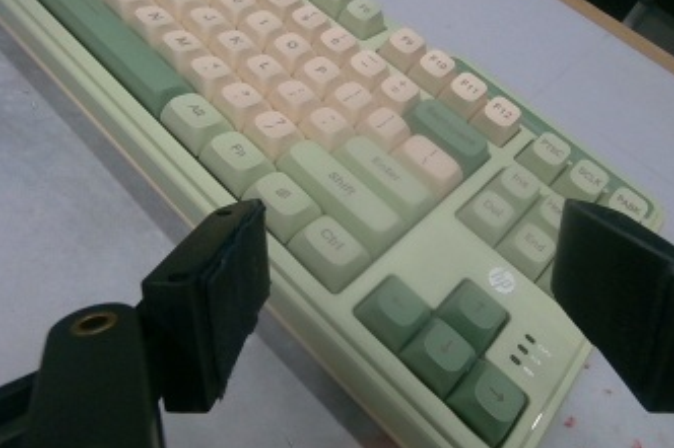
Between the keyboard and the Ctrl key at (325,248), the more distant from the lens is the keyboard.
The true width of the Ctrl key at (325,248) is 2.3 cm.
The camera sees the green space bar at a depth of 16.6 cm.
